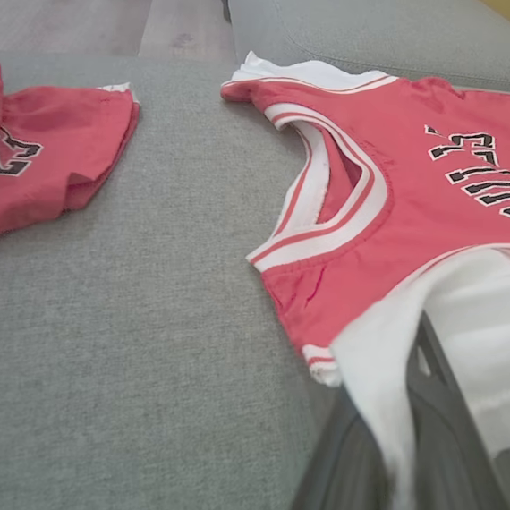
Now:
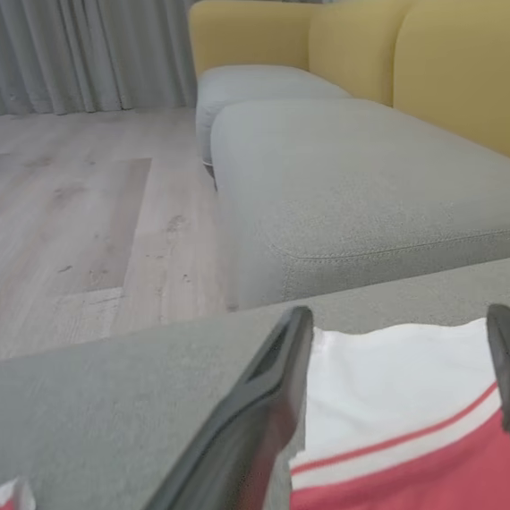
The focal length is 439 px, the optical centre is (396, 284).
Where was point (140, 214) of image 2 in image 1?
[147, 25]
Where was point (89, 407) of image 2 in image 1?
[164, 76]
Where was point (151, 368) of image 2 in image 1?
[207, 69]
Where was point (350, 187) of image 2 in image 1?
[369, 10]
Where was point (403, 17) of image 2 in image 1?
out of view
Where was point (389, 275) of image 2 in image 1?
hidden
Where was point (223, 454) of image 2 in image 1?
on the gripper
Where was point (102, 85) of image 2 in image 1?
out of view
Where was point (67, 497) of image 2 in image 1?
[161, 105]
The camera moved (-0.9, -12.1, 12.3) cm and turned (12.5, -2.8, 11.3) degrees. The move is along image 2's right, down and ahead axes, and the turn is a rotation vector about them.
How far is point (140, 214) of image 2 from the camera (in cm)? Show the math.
Match in image 1: (147, 25)
Lens distortion: too large to triangulate
Depth ≈ 141.4 cm
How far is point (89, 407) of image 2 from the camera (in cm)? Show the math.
Match in image 1: (164, 76)
Lens distortion: too large to triangulate
Depth ≈ 24.9 cm
